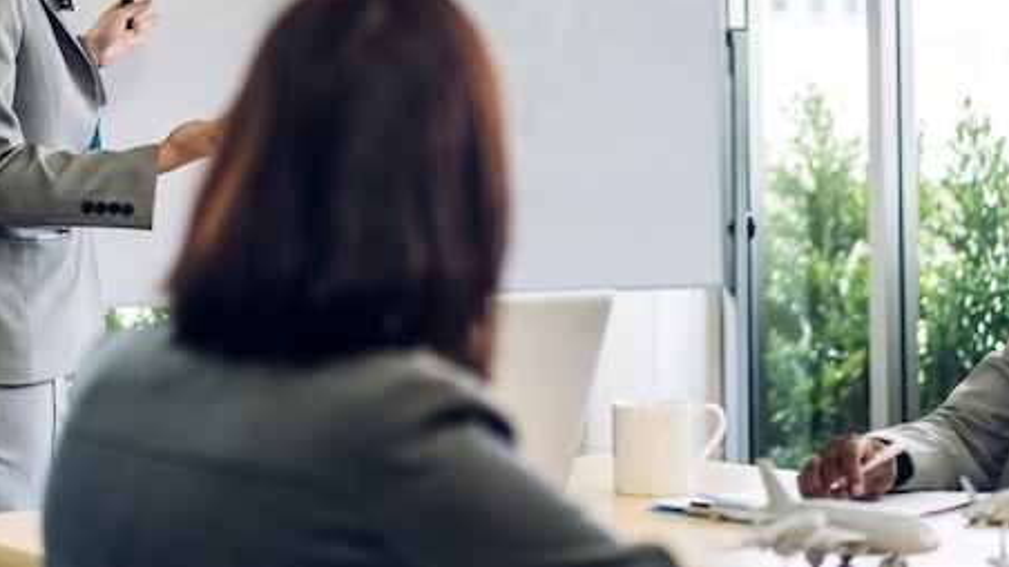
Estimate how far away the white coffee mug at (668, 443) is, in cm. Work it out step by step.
Opposite edges: (611, 427), (726, 427)
Actual size ~ 14.3 cm
Size in pixels = 726 - 611 = 115 px
Focal length ~ 1840 px
Distance from the camera = focal length * actual size / size in pixels = 1840 * 14.3 / 115 = 228.8 cm
